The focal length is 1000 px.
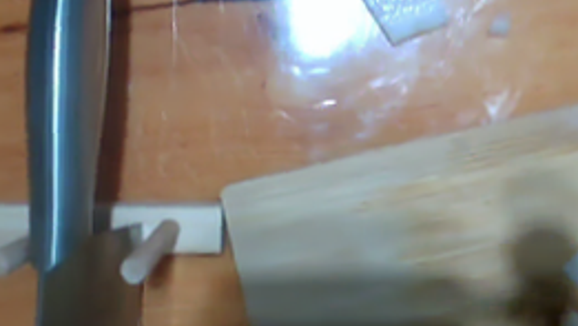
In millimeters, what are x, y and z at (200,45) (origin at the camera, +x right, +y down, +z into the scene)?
(-37, -49, 416)

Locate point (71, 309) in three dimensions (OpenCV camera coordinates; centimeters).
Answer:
(-7.4, 5.0, 33.6)

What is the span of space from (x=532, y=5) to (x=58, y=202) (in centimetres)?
21.0

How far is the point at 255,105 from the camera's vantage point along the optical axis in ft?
1.367

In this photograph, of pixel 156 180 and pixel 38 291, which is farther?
pixel 156 180

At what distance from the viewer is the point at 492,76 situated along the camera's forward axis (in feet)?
1.363

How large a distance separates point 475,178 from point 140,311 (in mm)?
148

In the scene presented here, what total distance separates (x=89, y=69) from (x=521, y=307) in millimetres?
196

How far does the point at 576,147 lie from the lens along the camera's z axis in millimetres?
400

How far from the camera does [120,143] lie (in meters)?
0.418

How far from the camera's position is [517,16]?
0.415 meters

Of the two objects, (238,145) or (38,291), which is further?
(238,145)

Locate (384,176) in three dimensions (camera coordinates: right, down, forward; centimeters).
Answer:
(3.8, 0.5, 40.1)

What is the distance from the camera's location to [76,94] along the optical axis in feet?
1.050

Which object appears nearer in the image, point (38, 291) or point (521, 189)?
point (38, 291)

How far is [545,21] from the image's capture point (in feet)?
1.360

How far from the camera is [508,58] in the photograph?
1.362 feet

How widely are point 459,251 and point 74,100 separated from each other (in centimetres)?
16.9

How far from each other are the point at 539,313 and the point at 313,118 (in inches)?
4.70

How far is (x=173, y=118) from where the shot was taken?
1.369ft

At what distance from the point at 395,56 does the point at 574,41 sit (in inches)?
2.81
